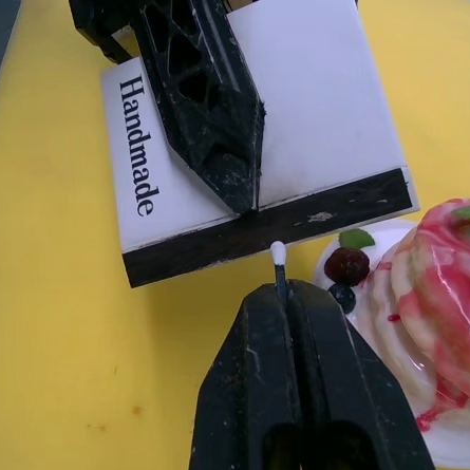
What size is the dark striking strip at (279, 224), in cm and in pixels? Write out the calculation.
True size ≈ 8.1 cm
Opposite edges: (127, 270), (405, 187)
Size in pixels = √((405 − 127)² + (270 − 187)²) = 290 px
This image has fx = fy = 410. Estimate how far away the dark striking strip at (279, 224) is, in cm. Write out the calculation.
Distance = focal length × true size / size in pixels = 410 × 8.1 / 290 = 11.5 cm
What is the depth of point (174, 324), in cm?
17.6
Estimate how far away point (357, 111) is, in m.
0.114
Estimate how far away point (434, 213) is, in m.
0.163
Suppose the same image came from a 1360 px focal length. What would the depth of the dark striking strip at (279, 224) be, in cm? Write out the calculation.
Distance = focal length × true size / size in pixels = 1360 × 8.1 / 290 = 38.0 cm
